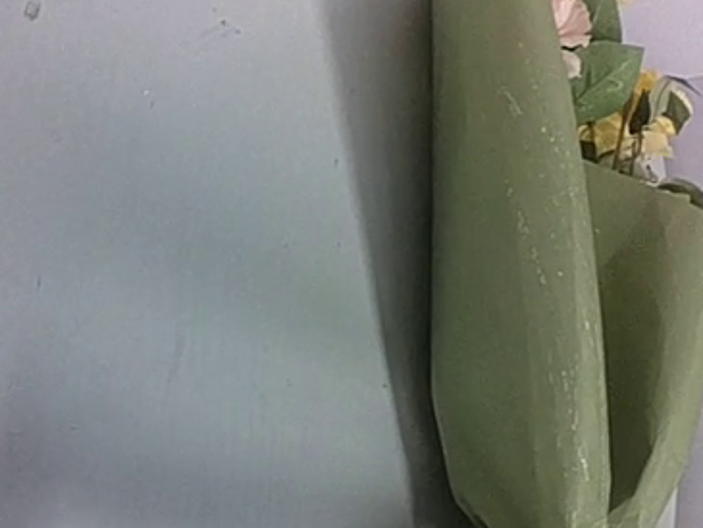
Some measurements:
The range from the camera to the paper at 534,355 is 0.191 meters.
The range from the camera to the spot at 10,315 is 0.118 meters.
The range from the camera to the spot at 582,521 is 0.189 meters.
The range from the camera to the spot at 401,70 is 0.256 meters.
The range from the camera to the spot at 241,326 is 0.169 meters.
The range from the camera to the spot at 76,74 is 0.138 meters.
